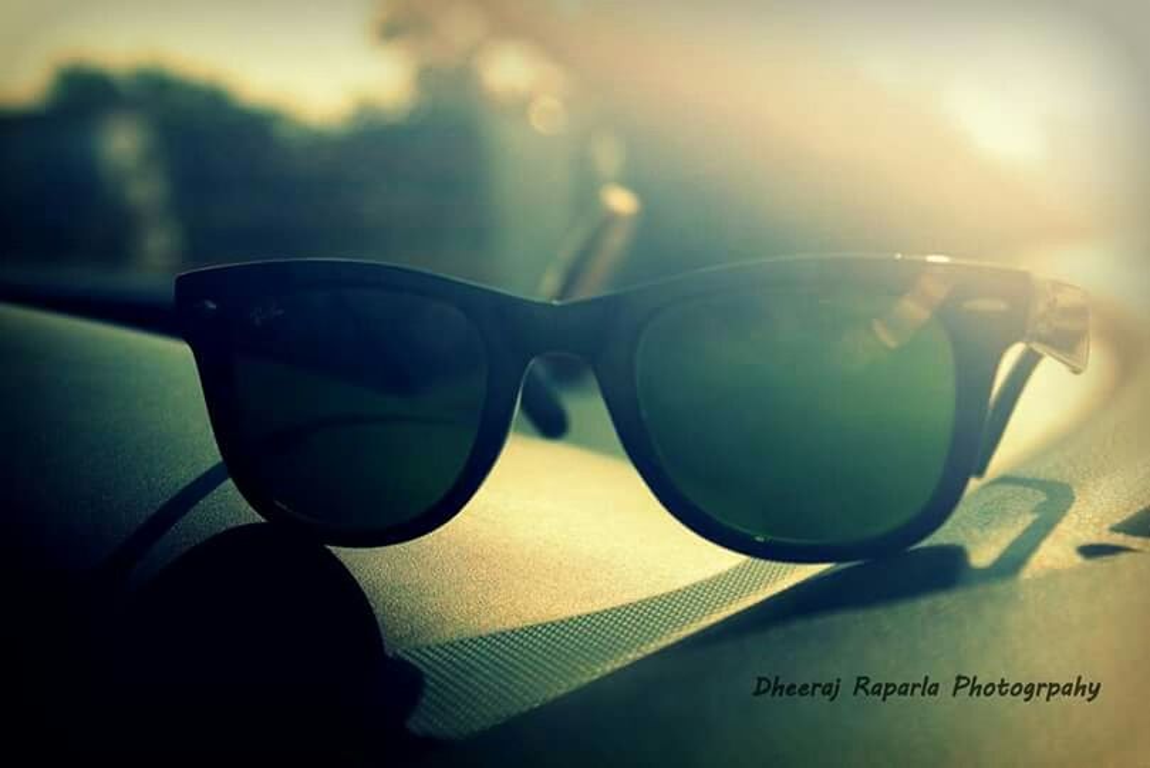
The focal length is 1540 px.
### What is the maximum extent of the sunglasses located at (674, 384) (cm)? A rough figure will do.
Around 15 centimeters.

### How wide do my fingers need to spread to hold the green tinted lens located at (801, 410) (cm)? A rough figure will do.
Around 5 centimeters.

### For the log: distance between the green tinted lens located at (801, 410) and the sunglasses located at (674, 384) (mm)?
Around 24 millimeters.

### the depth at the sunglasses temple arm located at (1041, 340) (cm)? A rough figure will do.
Around 25 centimeters.

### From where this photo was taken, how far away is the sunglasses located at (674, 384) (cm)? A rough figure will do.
Around 27 centimeters.

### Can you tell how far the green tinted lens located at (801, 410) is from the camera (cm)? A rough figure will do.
Around 25 centimeters.

